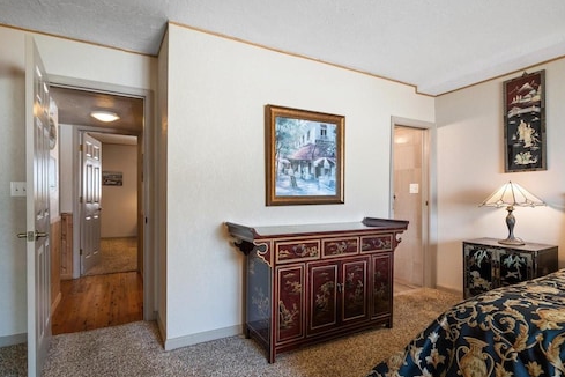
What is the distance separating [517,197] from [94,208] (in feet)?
17.6

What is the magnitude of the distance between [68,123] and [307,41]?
137 inches

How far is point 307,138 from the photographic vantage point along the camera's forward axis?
287cm

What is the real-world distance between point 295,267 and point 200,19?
1.95m

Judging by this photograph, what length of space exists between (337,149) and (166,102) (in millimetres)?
1654

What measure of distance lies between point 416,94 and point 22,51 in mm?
3953

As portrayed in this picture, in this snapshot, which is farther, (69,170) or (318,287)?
(69,170)

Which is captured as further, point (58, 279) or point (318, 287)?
point (58, 279)

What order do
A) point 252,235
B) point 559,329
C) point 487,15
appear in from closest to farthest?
point 559,329, point 252,235, point 487,15

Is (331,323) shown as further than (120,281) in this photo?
No

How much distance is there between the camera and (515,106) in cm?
332

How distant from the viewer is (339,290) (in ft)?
7.92

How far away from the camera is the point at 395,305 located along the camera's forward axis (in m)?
3.24

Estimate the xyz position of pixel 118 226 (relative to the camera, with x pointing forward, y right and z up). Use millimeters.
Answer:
(7411, -4261, -978)

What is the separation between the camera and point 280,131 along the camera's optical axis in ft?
8.88

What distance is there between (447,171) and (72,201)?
4915 mm

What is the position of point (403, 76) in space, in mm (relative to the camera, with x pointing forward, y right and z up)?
(3503, 1301, 1210)

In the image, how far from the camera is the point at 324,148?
2.98m

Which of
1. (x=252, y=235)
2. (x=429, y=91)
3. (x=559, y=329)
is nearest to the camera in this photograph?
(x=559, y=329)

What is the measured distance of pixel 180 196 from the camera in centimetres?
226

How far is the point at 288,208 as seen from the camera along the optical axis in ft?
9.03

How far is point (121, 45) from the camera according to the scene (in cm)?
250

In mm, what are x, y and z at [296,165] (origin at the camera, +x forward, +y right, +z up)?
(2798, 113, 201)
